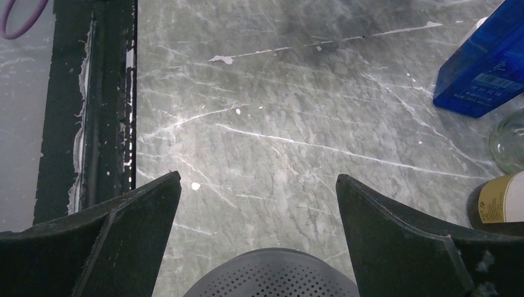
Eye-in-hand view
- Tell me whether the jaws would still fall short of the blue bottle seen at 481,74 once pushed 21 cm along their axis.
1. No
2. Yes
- 1. No
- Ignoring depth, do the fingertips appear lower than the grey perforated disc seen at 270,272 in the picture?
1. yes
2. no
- 2. no
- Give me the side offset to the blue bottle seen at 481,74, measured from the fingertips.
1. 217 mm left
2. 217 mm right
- 2. 217 mm right
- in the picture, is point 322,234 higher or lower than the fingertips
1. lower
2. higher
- 1. lower
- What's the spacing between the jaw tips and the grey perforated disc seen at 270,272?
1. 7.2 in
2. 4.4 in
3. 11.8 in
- 2. 4.4 in
